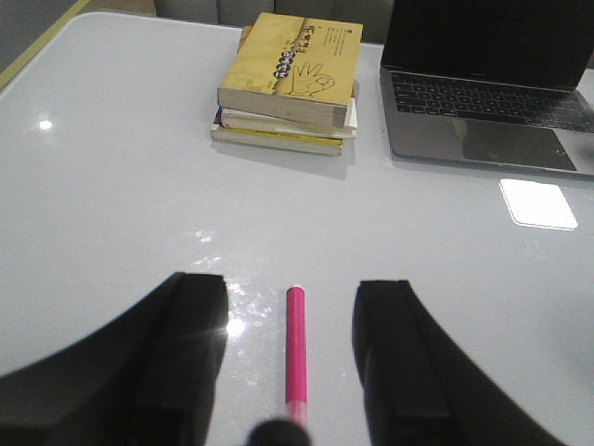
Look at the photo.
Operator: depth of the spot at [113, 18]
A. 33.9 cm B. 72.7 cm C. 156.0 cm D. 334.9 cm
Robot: B.
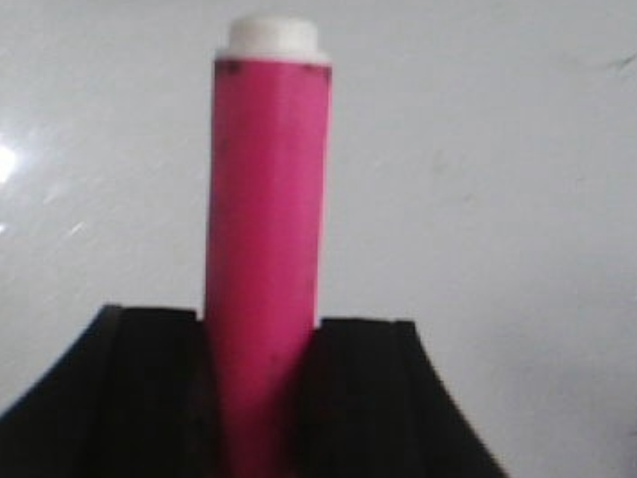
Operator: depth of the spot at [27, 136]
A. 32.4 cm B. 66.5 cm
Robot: A.
